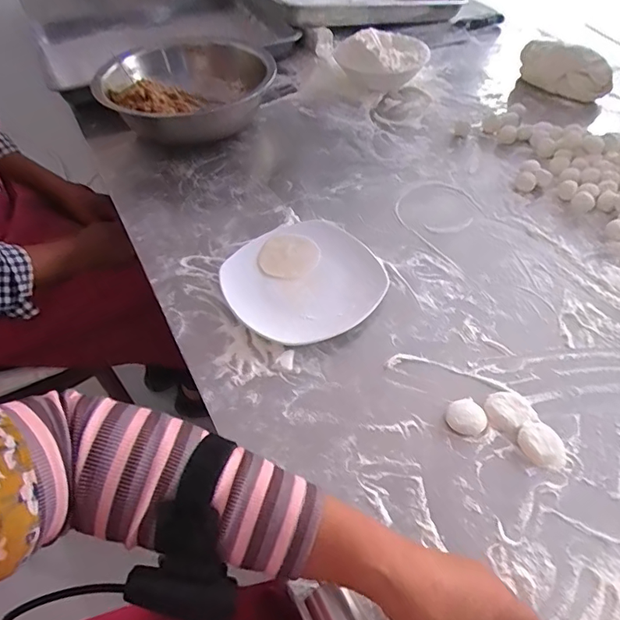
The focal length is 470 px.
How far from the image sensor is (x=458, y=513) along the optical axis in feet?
1.293

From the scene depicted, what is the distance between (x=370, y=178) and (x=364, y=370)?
13.28 inches

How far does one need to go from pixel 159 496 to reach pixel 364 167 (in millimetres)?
579

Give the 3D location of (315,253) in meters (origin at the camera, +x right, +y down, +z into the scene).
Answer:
(0.007, -0.070, 0.595)

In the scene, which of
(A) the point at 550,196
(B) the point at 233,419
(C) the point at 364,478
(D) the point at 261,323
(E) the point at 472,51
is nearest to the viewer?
(C) the point at 364,478

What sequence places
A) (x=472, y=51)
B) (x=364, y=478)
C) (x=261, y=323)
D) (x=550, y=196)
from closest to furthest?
(x=364, y=478)
(x=261, y=323)
(x=550, y=196)
(x=472, y=51)

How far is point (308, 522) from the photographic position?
0.281 m

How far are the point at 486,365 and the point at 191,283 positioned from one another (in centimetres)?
35.9

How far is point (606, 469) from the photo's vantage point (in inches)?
16.23

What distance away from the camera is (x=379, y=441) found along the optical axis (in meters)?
0.442

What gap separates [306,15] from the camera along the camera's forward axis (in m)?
0.909

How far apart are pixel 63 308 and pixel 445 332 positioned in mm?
524

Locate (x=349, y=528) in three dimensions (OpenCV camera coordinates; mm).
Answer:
(24, 131, 278)

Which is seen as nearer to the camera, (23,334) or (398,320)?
(398,320)

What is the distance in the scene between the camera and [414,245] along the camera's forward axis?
2.022 feet

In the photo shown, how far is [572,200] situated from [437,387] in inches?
14.44

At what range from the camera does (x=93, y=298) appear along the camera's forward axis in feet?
2.282

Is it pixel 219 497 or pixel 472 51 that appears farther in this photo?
pixel 472 51

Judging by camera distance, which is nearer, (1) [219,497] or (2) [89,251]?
(1) [219,497]

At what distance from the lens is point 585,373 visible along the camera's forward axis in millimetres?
475

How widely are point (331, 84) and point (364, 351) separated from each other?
603 mm

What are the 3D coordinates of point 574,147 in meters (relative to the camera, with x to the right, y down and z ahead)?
(0.400, -0.246, 0.708)

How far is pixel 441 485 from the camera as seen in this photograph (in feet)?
1.347
